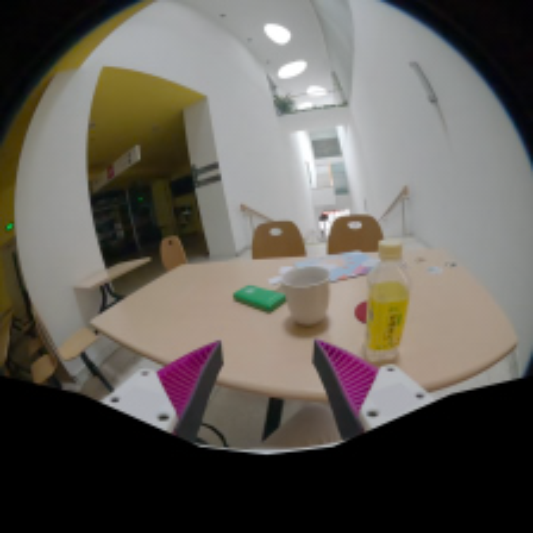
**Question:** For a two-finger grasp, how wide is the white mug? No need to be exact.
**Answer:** 7 cm

